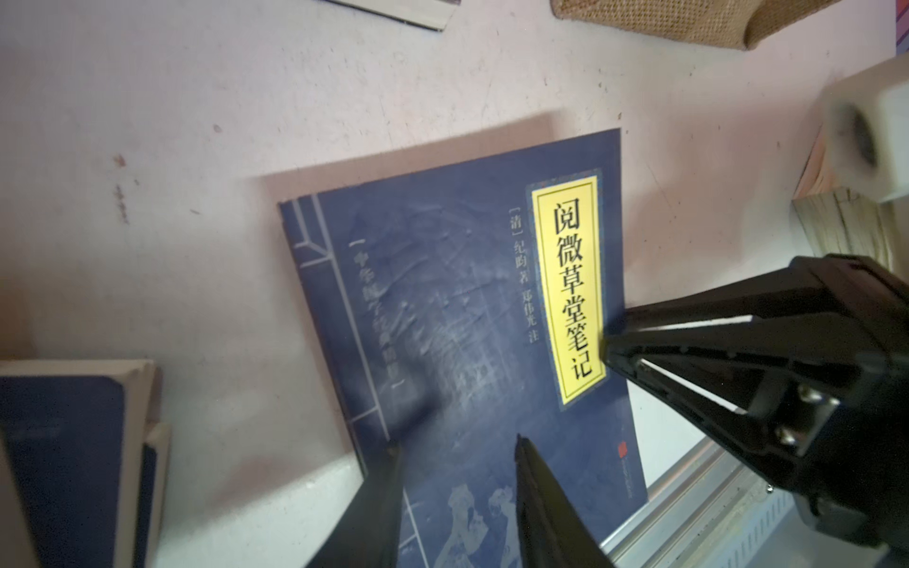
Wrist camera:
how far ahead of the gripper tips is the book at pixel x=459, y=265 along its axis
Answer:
It's 0.044 metres.
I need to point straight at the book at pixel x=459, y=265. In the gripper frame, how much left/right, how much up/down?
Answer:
Shift 0.001 metres right and 0.040 metres up.
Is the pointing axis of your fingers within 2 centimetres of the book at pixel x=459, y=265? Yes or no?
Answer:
no
